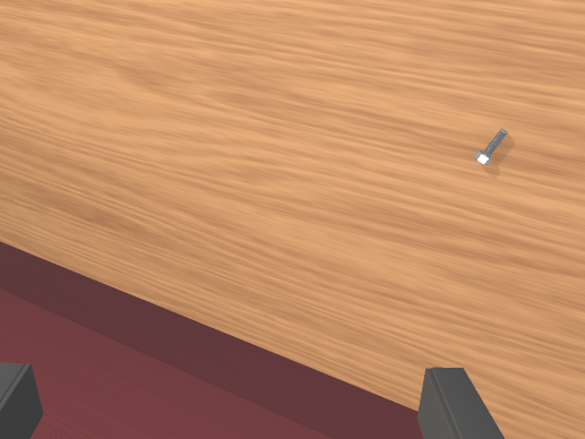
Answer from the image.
Prompt: Which has the larger depth value, the bolt near x=490, y=148 or point x=10, y=109? Format: JSON
Response: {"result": "point x=10, y=109"}

Prompt: Which has the larger depth value, point x=321, y=385 or point x=268, y=5? Format: JSON
Response: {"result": "point x=321, y=385"}

Prompt: Which has the larger depth value, point x=147, y=120 or point x=63, y=342? Format: JSON
Response: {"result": "point x=63, y=342"}

Prompt: From the viewpoint of this shot, is point x=535, y=427 under 9 inches away? Format: JSON
Response: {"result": false}

Prompt: From the camera, how far is point x=432, y=310 (inches)? Format: JSON
Response: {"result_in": 16.5}

Prompt: Calculate the distance from point x=432, y=310 to point x=147, y=120. (Unit: inches) Format: JSON
Response: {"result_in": 12.0}

